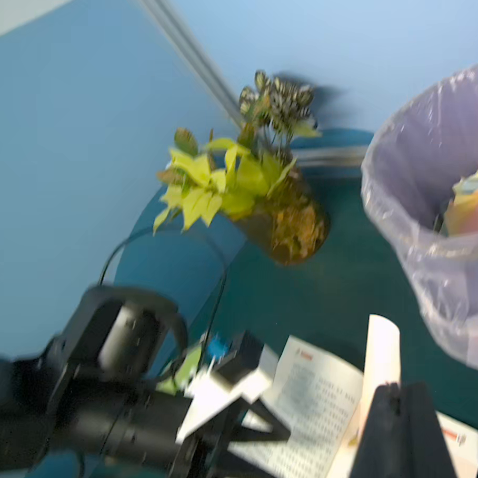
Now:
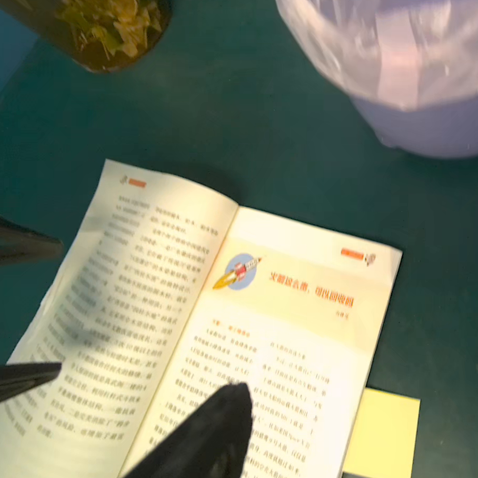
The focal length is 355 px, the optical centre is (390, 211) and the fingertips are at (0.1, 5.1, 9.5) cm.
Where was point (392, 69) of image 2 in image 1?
[474, 342]
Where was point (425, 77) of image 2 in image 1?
out of view
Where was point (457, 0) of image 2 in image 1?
out of view
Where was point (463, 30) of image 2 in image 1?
out of view
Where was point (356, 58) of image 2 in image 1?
[455, 336]
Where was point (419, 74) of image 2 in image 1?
out of view
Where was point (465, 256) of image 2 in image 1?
out of view
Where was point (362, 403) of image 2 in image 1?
out of view
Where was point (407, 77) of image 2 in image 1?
out of view
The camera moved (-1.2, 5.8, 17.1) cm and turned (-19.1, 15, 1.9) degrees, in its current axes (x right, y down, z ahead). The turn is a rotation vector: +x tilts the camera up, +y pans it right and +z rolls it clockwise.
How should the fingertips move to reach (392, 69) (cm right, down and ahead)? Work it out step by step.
Same point in image 1: (474, 342)
Lens distortion: small, but non-square pixels can throw off triangulation
Depth ≈ 14.2 cm
Right of the camera ≈ 0.1 cm
Down from the camera ≈ -5.3 cm
From the fingertips = (right, down, depth) - fingertips = (0.1, -5.3, 14.2) - (0.1, 5.1, 9.5) = (0.0, -10.4, 4.7) cm
Between the fingers? no
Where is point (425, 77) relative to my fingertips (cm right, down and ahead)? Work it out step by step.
Same point in image 1: out of view, so can't triangulate
Depth ≈ 14.1 cm
Right of the camera ≈ 1.4 cm
Down from the camera ≈ -5.0 cm
From the fingertips = (right, down, depth) - fingertips = (1.4, -5.0, 14.1) - (0.1, 5.1, 9.5) = (1.3, -10.1, 4.6) cm
Between the fingers? no
